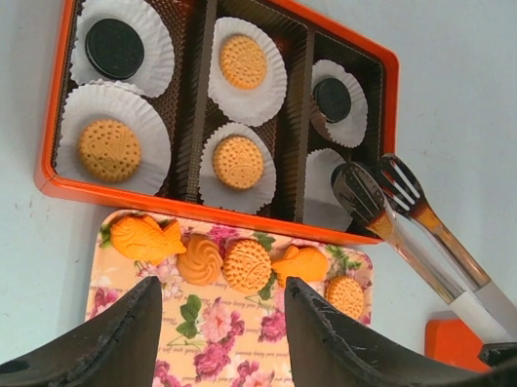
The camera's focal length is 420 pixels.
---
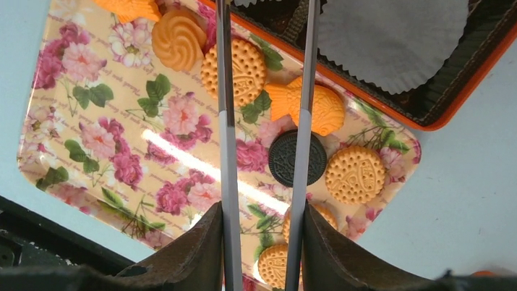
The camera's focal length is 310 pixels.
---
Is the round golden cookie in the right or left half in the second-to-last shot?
Left.

